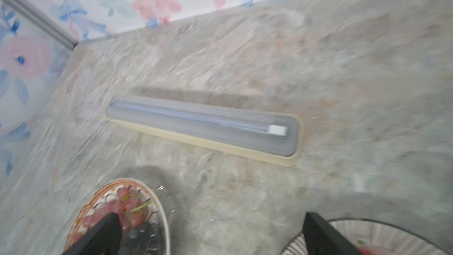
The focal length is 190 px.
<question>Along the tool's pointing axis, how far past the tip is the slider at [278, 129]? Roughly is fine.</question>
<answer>15 cm forward.</answer>
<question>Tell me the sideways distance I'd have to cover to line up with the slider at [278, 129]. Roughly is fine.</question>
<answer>It comes to 8 cm right.</answer>
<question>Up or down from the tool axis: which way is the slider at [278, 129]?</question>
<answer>It's down.</answer>
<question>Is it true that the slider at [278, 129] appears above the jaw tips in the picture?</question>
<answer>Yes.</answer>
